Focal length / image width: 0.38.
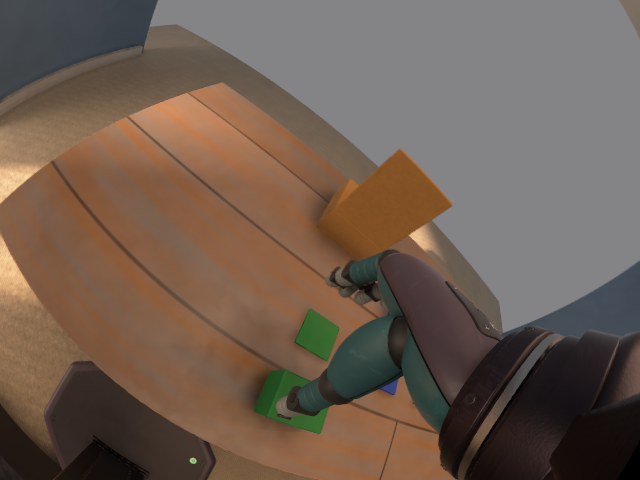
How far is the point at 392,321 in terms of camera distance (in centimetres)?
9.7

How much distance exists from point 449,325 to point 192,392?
226mm

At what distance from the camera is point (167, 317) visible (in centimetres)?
20.0

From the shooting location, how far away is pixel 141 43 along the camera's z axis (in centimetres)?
126.3

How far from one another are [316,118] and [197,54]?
4.865 feet

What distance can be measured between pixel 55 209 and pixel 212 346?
242 millimetres

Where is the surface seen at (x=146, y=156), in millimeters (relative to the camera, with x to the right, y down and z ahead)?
(-234, -113, 260)

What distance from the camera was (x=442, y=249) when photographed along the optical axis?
2.529 metres

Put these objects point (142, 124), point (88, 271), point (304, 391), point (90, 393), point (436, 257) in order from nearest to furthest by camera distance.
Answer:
point (304, 391)
point (88, 271)
point (142, 124)
point (90, 393)
point (436, 257)

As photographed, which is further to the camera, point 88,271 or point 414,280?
point 88,271

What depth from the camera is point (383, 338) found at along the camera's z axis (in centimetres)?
8.9

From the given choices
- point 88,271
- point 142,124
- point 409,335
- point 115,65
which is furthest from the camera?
point 115,65

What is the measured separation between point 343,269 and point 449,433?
0.147 m

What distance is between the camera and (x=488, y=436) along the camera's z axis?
1.42 inches

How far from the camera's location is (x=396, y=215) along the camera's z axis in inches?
12.41

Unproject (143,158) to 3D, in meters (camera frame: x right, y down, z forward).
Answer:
(-0.236, -0.109, 0.256)

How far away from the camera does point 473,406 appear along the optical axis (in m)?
0.044

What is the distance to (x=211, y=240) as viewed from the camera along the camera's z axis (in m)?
0.269

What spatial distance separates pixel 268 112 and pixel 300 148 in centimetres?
174.8

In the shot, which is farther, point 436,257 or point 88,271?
point 436,257

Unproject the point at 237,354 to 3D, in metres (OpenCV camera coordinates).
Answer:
(-0.085, 0.117, 0.223)

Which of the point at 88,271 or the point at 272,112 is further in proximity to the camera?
the point at 272,112

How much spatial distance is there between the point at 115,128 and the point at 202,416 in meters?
0.385
